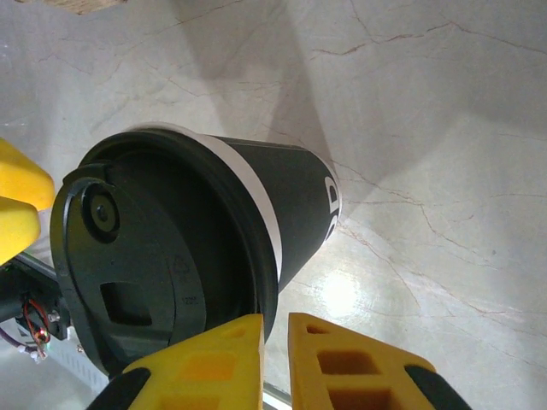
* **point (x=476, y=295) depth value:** 0.17 metres
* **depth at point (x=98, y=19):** 0.27 metres
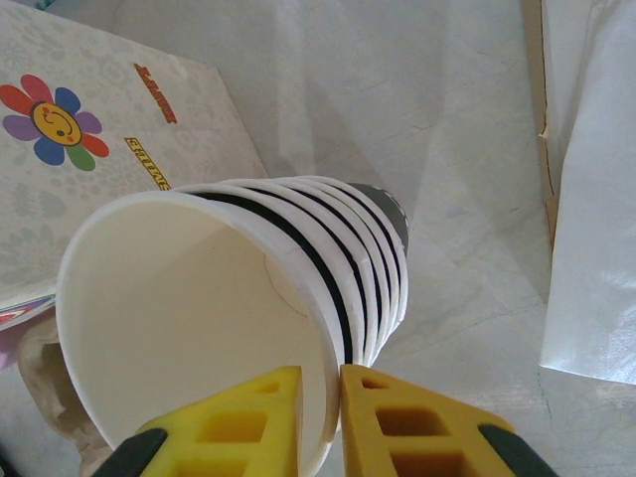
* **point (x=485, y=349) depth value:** 0.27 metres
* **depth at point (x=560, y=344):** 0.18 metres
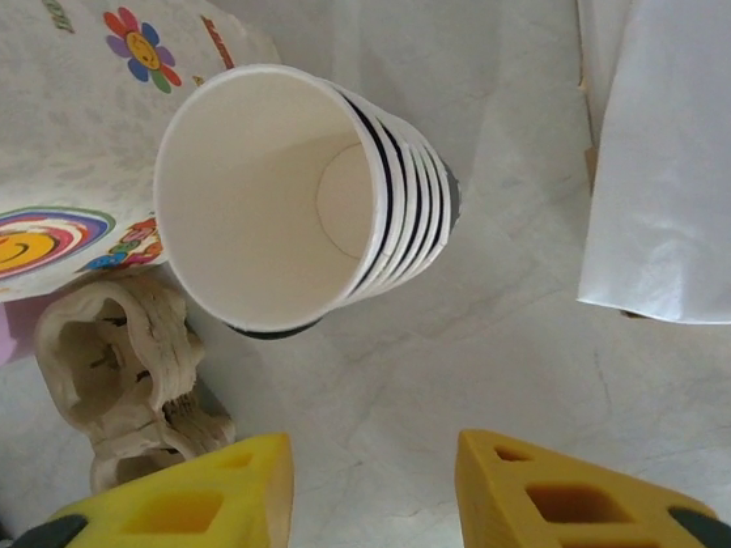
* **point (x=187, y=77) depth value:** 0.25 metres
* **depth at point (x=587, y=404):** 0.33 metres
